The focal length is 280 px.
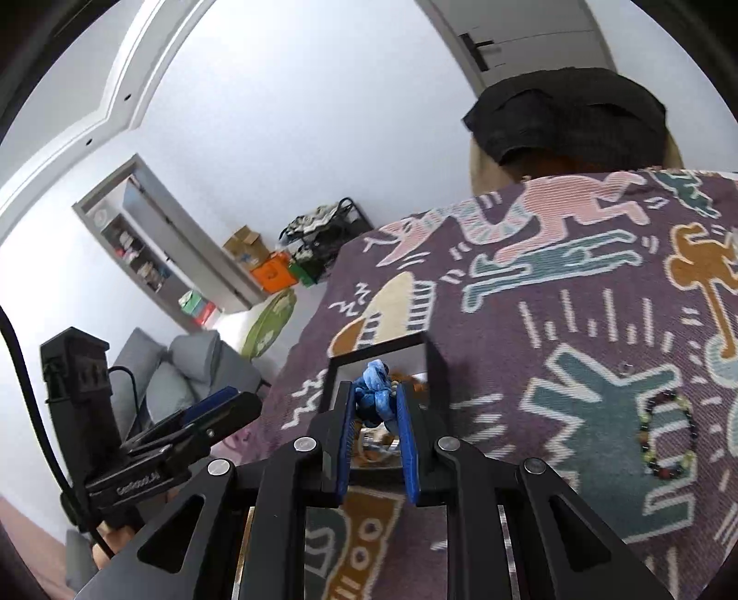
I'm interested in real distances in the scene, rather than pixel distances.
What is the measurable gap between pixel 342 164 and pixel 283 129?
0.477 meters

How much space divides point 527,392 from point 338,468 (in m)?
0.194

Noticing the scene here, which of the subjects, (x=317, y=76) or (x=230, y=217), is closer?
(x=317, y=76)

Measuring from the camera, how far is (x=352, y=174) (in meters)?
1.669

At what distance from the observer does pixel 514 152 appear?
438 mm

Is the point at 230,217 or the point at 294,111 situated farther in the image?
the point at 230,217

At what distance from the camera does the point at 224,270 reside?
99.10 inches

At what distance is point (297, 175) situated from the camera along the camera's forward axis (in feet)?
5.788

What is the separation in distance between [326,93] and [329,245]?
3.431 feet

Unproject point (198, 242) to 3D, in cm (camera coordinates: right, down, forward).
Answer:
(-167.3, -72.3, 227.5)

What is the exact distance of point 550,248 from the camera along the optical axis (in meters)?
0.287

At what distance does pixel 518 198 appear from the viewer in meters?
0.351

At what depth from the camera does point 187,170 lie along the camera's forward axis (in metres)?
1.844

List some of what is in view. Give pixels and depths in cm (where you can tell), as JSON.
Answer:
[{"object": "patterned purple woven cloth", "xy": [576, 360], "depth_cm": 19.4}, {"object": "dark beaded bracelet", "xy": [666, 434]}, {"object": "blue knotted cord bracelet", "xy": [376, 389]}]

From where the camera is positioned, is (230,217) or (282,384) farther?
(230,217)

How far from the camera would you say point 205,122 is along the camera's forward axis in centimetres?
147.1

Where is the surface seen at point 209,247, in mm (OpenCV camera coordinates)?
(-1573, -674, 2350)

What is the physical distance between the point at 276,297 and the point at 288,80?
190.3 cm
